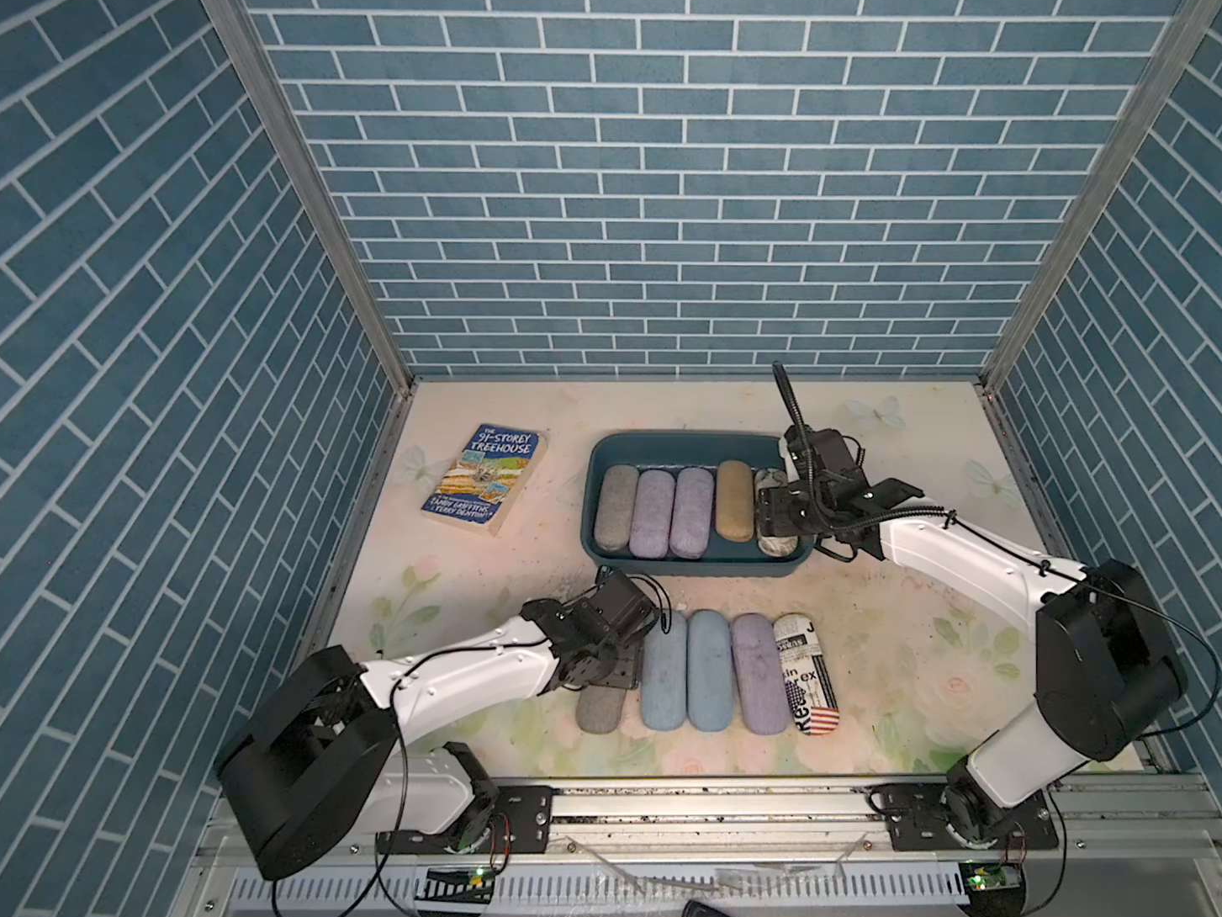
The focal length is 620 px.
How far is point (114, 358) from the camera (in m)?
0.622
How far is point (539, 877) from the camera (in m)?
0.717
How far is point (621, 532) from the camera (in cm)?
97.6
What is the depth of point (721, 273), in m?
1.082
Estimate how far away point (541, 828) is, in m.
0.745
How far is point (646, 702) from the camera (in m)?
0.816
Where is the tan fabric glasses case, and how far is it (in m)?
(734, 478), 1.053 m
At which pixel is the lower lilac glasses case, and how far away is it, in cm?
(766, 704), 81.1 cm
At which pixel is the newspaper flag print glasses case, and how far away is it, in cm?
(808, 687), 82.6 cm
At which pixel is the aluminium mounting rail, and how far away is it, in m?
(1138, 819), 0.774 m
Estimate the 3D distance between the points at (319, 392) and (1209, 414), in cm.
124.9
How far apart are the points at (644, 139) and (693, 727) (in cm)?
82.4
